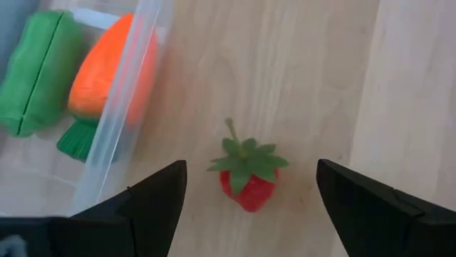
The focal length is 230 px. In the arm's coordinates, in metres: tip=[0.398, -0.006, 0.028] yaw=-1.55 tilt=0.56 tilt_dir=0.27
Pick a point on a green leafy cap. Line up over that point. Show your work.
Green leafy cap: at (249, 173)
Spot straight below the gripper: (252, 169)
Error right in the image ≈ -0.002 m
Error up in the image ≈ -0.003 m
Image right, in the arm's axes = (cos(yaw), sin(yaw)) = (cos(-1.55), sin(-1.55)) = (0.021, -1.000)
Image up, in the arm's axes = (-sin(yaw), cos(yaw)) = (1.000, 0.021)
Move = error right × image right + error up × image up = -0.002 × (0.021, -1.000) + (-0.003) × (1.000, 0.021) = (-0.003, 0.002) m
New position = tip + move = (0.398, -0.006) + (-0.003, 0.002) = (0.395, -0.004) m
Distance to move = √((-0.003)² + 0.002²) = 0.004 m
Lined up before the move (within 0.02 m)? 0.004 < 0.02, so yes
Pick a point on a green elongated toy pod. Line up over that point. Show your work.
Green elongated toy pod: at (32, 68)
Spot straight below the gripper: (252, 169)
Error right in the image ≈ -0.133 m
Error up in the image ≈ 0.060 m
Image right, in the arm's axes = (cos(yaw), sin(yaw)) = (cos(-1.55), sin(-1.55)) = (0.021, -1.000)
Image up, in the arm's axes = (-sin(yaw), cos(yaw)) = (1.000, 0.021)
Move = error right × image right + error up × image up = -0.133 × (0.021, -1.000) + 0.060 × (1.000, 0.021) = (0.057, 0.134) m
New position = tip + move = (0.398, -0.006) + (0.057, 0.134) = (0.455, 0.128) m
Distance to move = √(0.057² + 0.134²) = 0.146 m
Lined up before the move (within 0.02 m)? 0.146 ≥ 0.02, so no
